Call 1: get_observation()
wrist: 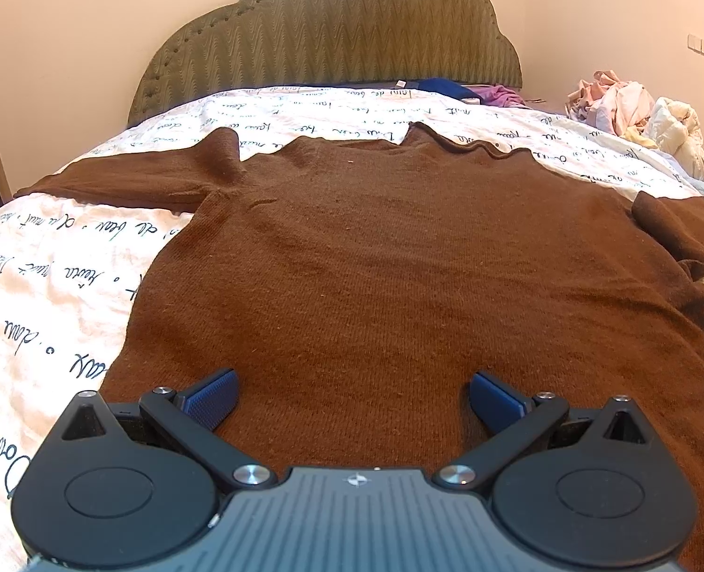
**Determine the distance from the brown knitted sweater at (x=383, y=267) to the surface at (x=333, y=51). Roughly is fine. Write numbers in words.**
one thousand one hundred seventy-five millimetres

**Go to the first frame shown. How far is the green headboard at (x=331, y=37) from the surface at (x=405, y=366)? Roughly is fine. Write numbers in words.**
one thousand two hundred forty-five millimetres

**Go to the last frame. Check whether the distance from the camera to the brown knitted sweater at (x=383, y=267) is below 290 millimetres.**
yes

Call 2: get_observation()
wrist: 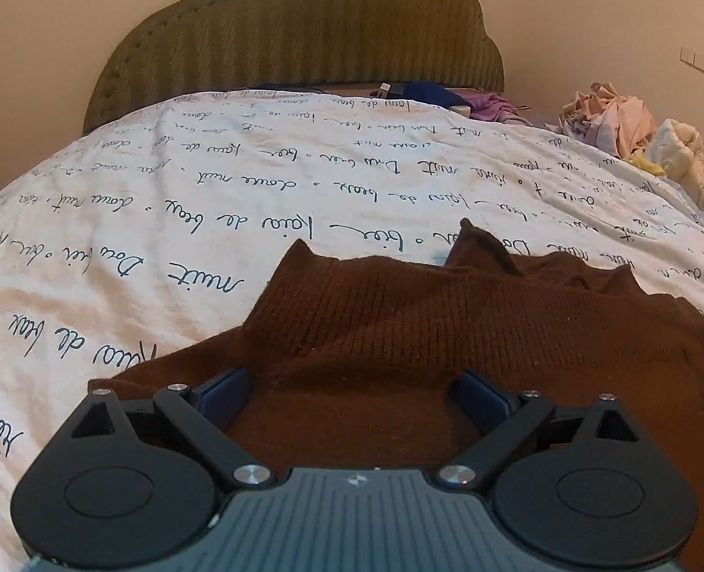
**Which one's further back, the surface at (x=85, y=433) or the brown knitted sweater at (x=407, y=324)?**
the brown knitted sweater at (x=407, y=324)

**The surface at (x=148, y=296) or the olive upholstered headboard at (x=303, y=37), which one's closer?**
the surface at (x=148, y=296)

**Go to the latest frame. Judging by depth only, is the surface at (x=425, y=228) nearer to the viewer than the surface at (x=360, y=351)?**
no

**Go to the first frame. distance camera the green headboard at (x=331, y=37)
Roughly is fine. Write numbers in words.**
nine hundred ninety-six millimetres

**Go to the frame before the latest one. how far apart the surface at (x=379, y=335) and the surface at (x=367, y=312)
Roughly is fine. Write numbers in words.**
fifteen millimetres

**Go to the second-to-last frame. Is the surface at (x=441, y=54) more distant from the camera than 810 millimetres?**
yes

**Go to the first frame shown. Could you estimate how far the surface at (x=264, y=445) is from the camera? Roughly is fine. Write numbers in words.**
one hundred thirteen millimetres

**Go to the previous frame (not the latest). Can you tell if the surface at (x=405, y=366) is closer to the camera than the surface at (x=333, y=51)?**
yes

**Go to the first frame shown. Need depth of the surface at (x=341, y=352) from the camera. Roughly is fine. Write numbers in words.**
one hundred forty-eight millimetres

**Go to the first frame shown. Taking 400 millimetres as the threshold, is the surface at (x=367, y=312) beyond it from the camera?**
no

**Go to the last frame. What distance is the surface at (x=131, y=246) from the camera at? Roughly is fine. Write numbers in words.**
one hundred ninety millimetres

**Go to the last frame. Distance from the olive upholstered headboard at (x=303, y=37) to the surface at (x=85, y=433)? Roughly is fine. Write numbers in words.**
one thousand one hundred sixty-two millimetres

